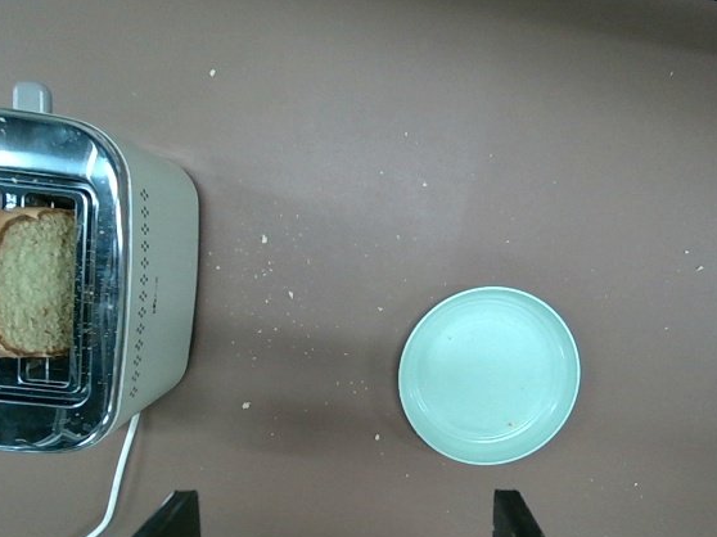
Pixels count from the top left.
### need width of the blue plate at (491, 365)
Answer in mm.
~198 mm.

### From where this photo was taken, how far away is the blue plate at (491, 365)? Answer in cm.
~55.5 cm.

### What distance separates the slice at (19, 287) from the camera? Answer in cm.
~33.1 cm.

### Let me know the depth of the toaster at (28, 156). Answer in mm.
~342 mm.

